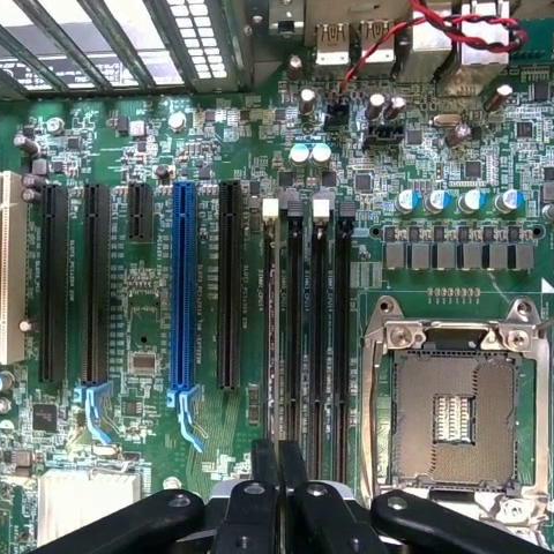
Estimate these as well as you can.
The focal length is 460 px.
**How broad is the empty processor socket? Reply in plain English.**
That'd be about 4.7 centimeters.

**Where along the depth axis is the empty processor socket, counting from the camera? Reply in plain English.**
19.2 centimeters, roughly.

